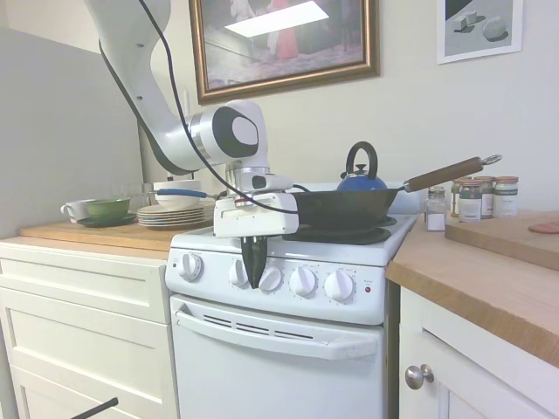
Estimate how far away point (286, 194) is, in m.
0.61
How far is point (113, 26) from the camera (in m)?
0.45
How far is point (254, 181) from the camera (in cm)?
60.9
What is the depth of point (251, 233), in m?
0.64
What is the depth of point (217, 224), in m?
0.70
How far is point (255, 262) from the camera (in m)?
0.64
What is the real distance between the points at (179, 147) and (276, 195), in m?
0.18
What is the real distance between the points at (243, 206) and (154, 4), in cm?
34.6
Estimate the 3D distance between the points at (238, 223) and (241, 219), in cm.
1.2
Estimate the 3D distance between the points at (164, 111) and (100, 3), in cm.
18.9
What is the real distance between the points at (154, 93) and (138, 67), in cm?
5.4
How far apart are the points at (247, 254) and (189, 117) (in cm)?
26.7
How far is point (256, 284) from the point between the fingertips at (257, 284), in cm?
1.4
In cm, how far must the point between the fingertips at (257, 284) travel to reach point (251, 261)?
4.5
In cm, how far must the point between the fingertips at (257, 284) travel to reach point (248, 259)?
4.9
